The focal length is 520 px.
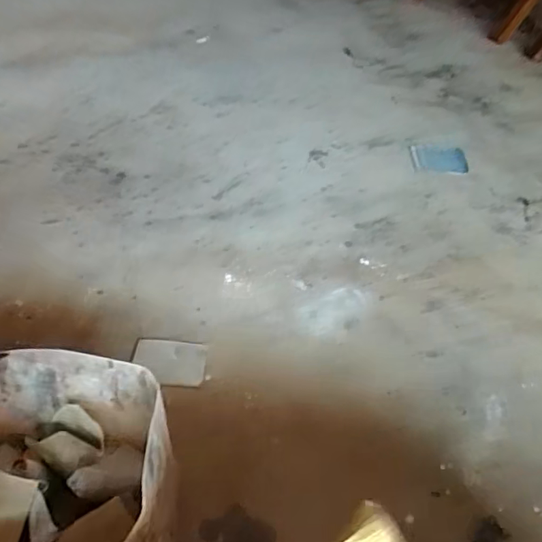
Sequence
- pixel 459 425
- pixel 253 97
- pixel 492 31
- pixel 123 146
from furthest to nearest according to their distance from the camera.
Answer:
pixel 492 31 > pixel 253 97 > pixel 123 146 > pixel 459 425

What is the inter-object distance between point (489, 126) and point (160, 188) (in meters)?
0.870

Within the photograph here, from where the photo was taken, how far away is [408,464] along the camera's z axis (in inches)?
24.77

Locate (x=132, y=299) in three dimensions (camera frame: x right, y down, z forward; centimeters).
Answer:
(-21.8, 4.5, 82.2)

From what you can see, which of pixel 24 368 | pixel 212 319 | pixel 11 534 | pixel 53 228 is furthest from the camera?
pixel 53 228

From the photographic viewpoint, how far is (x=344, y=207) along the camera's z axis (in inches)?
40.29

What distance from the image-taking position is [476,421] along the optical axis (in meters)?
0.686

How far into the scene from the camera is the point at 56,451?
0.524 m

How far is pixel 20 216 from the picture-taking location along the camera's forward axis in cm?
96.2

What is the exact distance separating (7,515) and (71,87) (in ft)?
3.992

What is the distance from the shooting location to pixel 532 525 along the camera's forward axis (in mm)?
587

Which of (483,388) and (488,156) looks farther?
(488,156)

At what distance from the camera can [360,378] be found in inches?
28.50

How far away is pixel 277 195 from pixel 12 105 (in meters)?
0.735

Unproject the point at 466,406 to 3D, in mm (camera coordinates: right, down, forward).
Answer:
(262, 181, 700)

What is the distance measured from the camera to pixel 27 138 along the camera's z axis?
118.1 cm

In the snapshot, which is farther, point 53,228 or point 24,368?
point 53,228

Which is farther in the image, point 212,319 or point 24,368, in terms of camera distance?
point 212,319

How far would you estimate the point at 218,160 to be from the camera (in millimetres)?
1153

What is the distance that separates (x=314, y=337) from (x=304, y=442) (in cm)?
17.3

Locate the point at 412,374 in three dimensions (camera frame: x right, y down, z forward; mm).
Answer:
(201, 146, 738)

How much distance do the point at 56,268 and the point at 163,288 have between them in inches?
7.36

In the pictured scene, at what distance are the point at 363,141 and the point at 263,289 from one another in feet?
1.841
